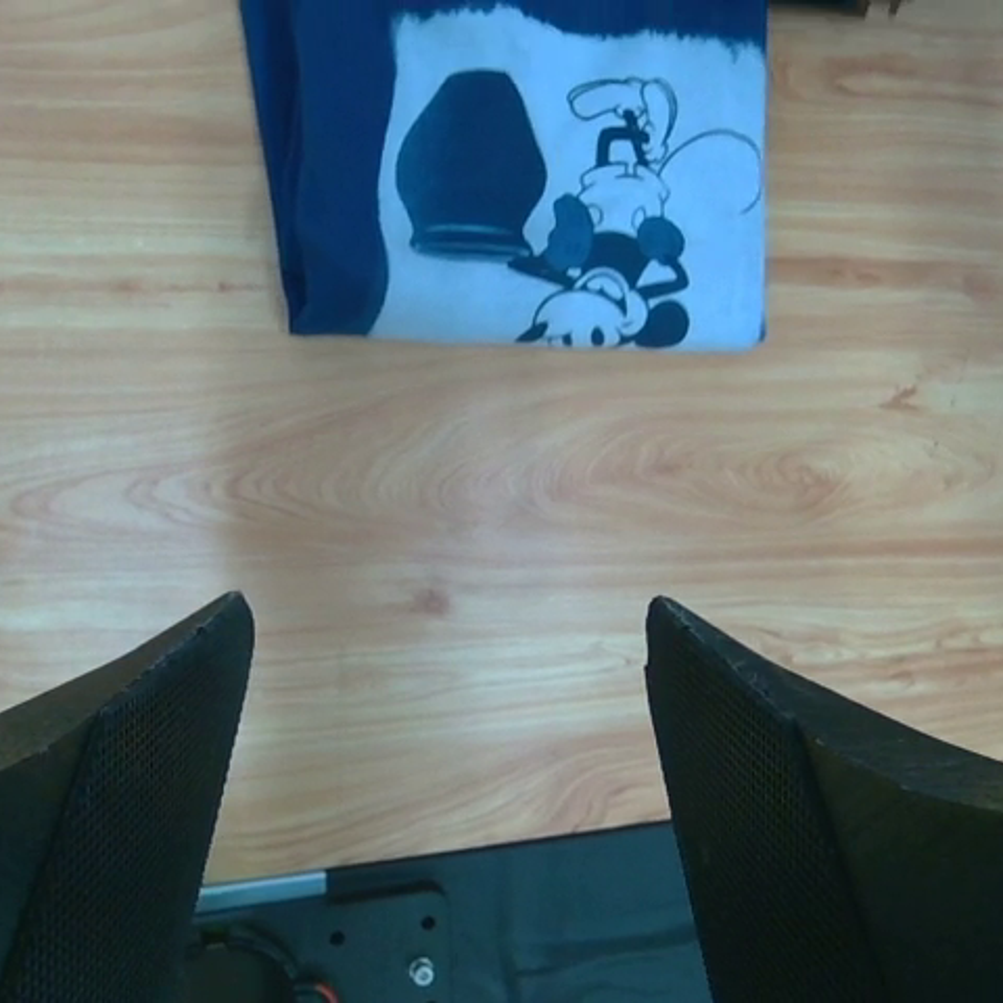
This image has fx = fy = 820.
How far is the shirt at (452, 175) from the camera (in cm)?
34.8
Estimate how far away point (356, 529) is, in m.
0.350
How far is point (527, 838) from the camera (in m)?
0.379
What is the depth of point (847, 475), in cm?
40.7
